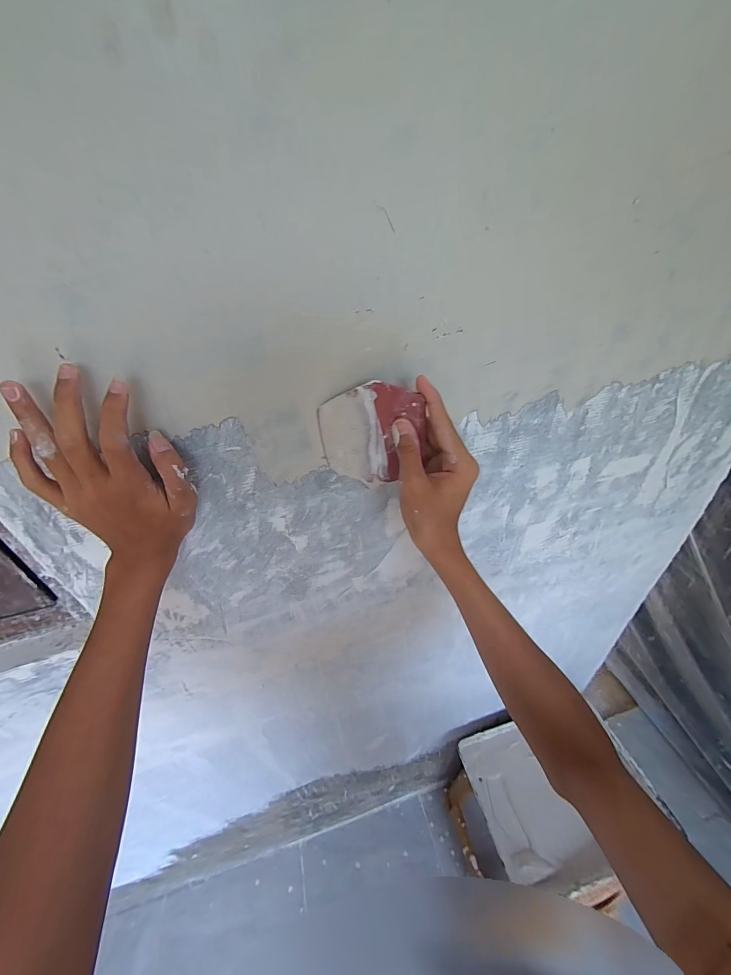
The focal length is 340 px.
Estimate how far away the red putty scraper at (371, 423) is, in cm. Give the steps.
Edge pixels: (319, 433), (428, 433)
Actual size ≈ 9.9 cm
Size in the image = 428 − 319 = 109 px
Distance from the camera = focal length × actual size ÷ size in the image = 340 × 9.9 ÷ 109 = 30.9 cm
